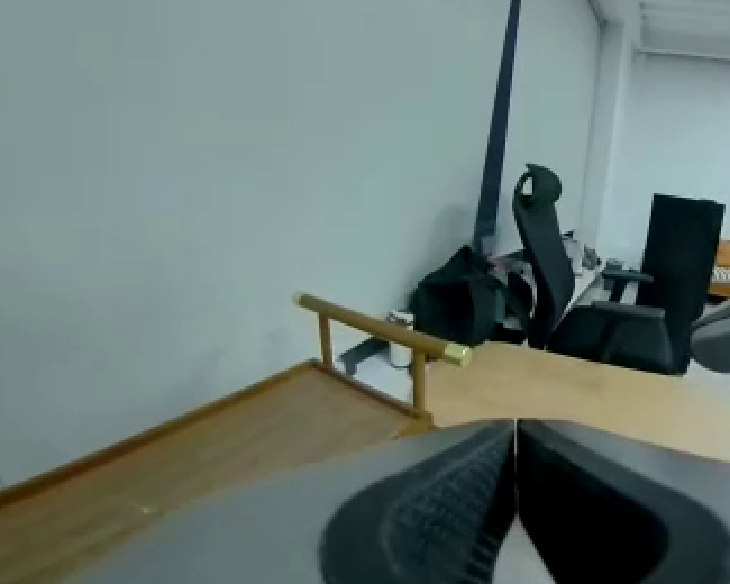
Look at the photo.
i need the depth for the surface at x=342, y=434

54.2 centimetres.

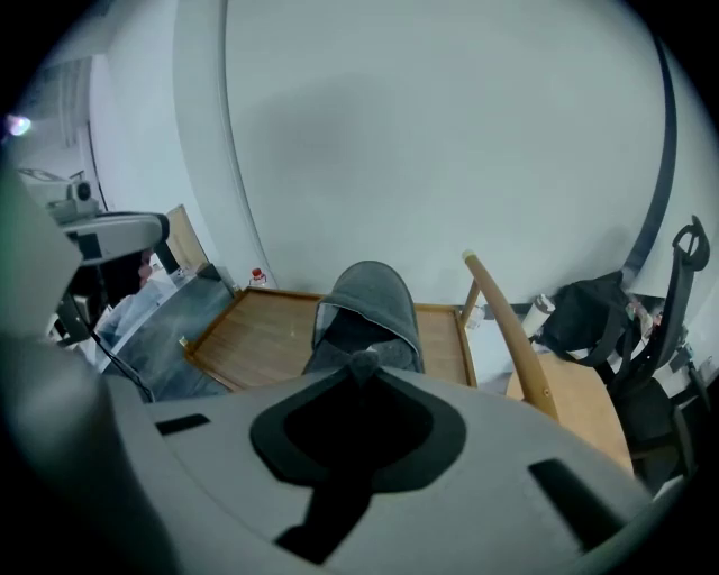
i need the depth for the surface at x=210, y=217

39.4 centimetres.

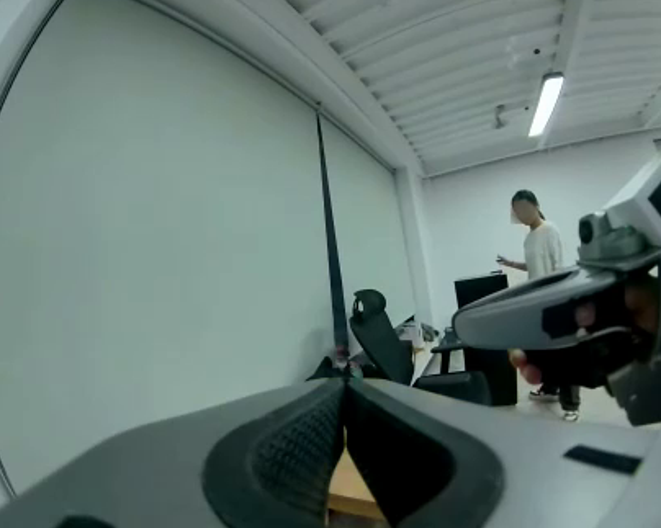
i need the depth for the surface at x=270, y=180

133.9 centimetres.

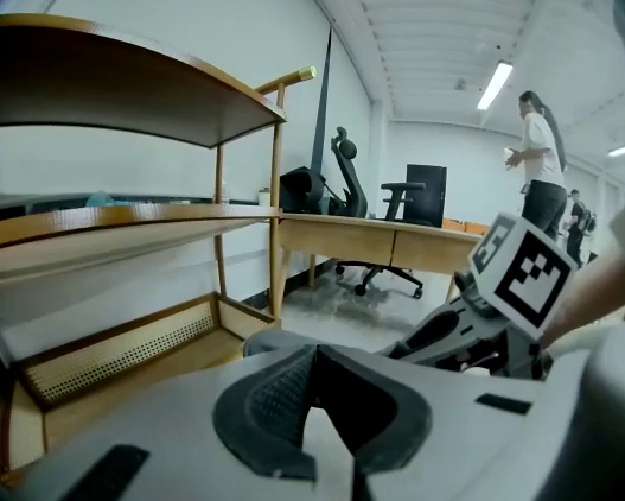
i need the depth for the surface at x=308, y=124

131.8 centimetres.

